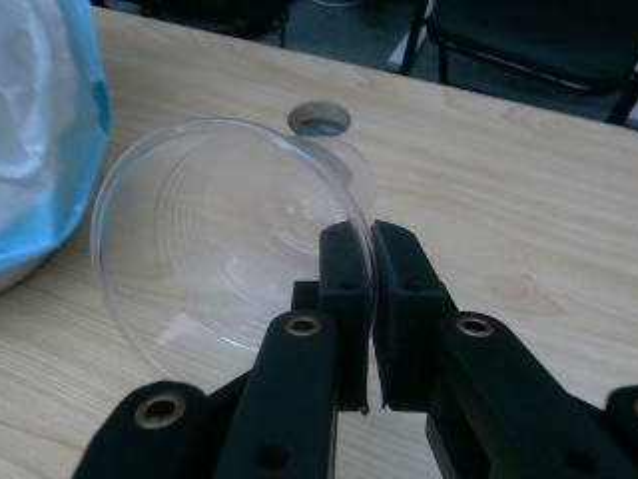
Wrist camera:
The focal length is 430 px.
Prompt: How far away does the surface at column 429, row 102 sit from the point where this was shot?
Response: I'd estimate 13.9 inches.

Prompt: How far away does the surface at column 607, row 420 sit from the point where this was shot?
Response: I'd estimate 2.2 inches.

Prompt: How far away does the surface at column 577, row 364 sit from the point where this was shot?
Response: I'd estimate 8.5 inches.

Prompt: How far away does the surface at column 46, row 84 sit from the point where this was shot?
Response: I'd estimate 6.8 inches.

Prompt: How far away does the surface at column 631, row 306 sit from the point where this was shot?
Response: I'd estimate 9.3 inches.

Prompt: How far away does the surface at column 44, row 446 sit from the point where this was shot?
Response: I'd estimate 7.6 inches.

